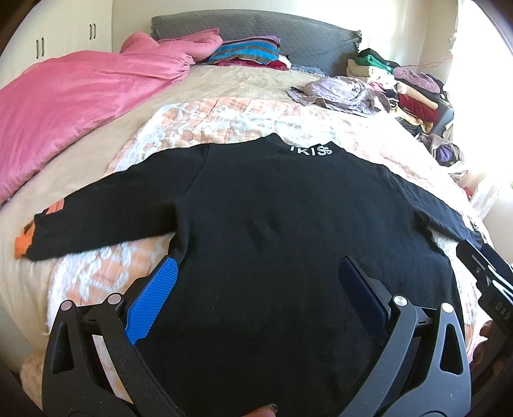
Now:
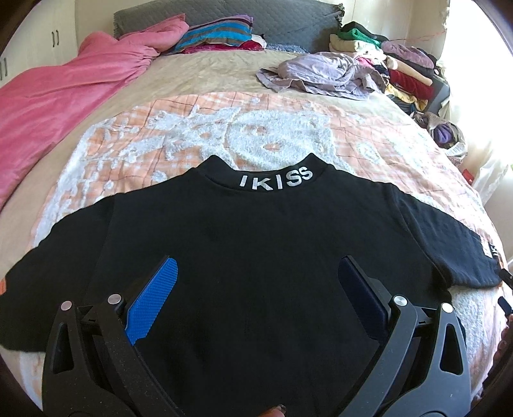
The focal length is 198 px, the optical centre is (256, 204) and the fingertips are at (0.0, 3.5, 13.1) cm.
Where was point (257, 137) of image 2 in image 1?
[295, 130]
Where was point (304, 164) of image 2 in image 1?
[326, 146]
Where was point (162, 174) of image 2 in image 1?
[236, 140]
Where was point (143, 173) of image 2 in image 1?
[221, 138]
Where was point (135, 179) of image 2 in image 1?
[218, 140]
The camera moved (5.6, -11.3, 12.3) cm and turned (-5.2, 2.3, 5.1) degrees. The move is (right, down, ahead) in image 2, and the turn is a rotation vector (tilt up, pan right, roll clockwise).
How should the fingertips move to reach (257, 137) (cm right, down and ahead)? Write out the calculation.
Match in image 1: (295, 130)
Lens distortion: too large to triangulate
Depth by eye ≈ 30.1 cm
Right of the camera ≈ 0.2 cm
Down from the camera ≈ -10.6 cm
Offset = (right, down, depth) − fingertips = (0.2, -10.6, 30.1) − (0.0, 3.5, 13.1) = (0.2, -14.1, 17.0) cm
Is that point where the fingertips would close? no
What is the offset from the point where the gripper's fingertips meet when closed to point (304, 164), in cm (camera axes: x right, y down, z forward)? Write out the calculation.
Match in image 1: (326, 146)
Lens distortion: too large to triangulate
Depth by eye ≈ 24.4 cm
Right of the camera ≈ 6.1 cm
Down from the camera ≈ -5.1 cm
Offset = (right, down, depth) − fingertips = (6.1, -5.1, 24.4) − (0.0, 3.5, 13.1) = (6.1, -8.6, 11.3) cm
Is that point where the fingertips would close? no
